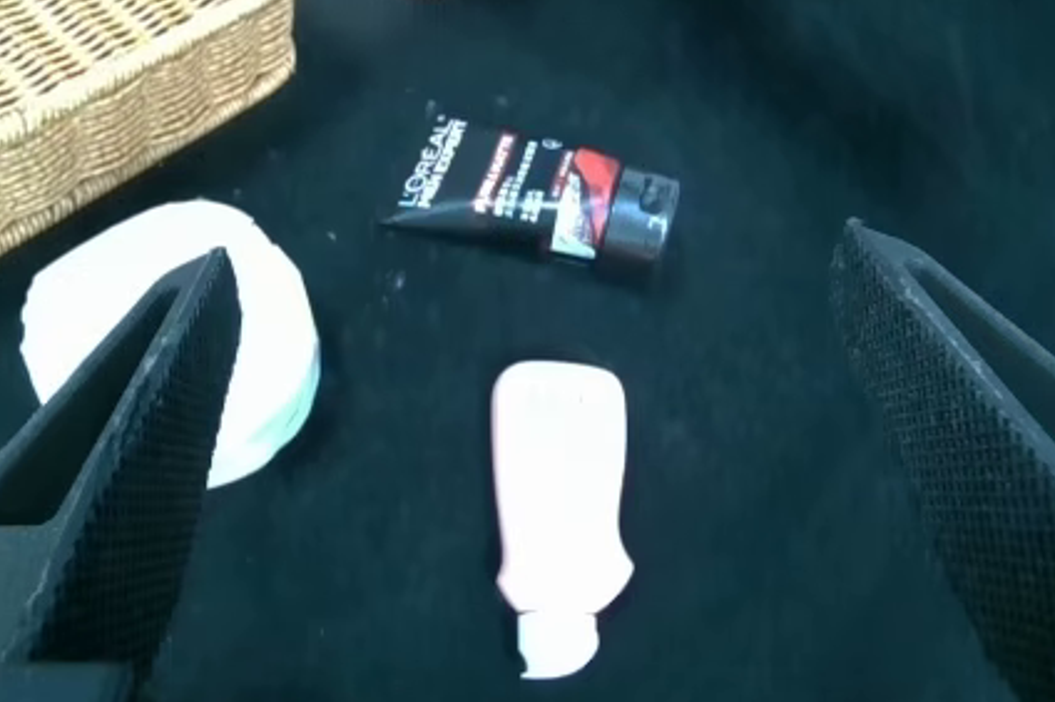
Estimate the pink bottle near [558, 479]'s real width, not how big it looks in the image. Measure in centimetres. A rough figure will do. 5 cm
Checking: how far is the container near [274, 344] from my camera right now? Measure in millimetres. 291 mm
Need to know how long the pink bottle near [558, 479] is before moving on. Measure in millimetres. 114 mm
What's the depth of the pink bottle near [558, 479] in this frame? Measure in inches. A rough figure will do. 12 in
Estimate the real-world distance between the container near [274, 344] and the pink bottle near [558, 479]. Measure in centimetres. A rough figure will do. 12 cm
